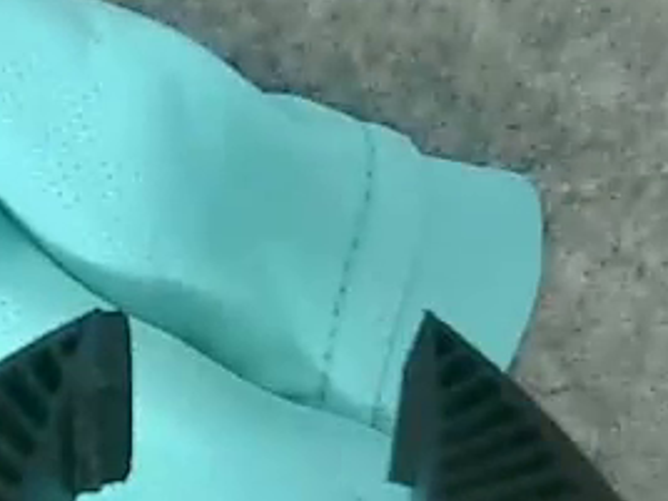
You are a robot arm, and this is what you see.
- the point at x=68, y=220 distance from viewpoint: 6 inches
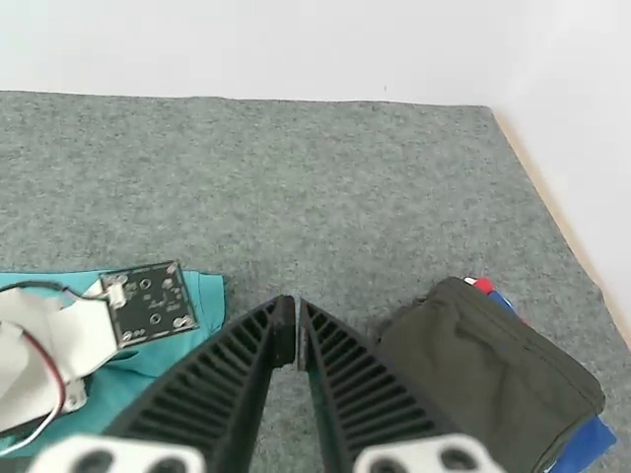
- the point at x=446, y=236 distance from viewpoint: 20 inches
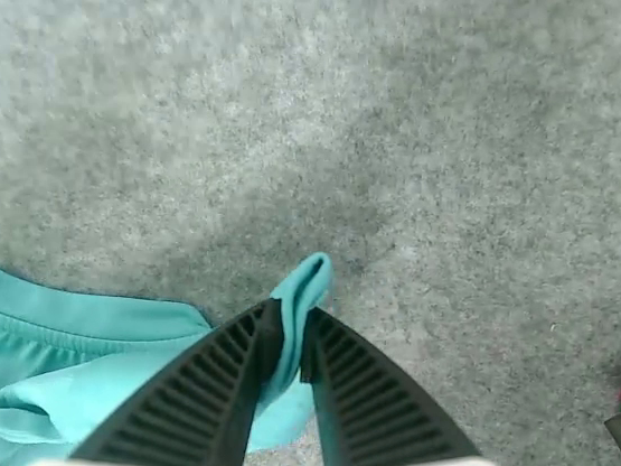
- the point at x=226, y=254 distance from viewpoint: 9 inches
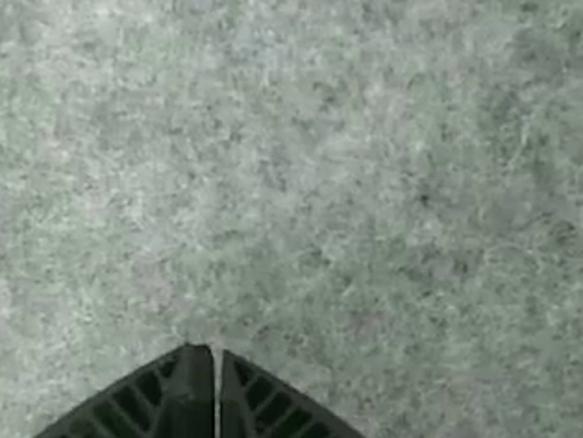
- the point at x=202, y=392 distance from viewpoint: 5 inches
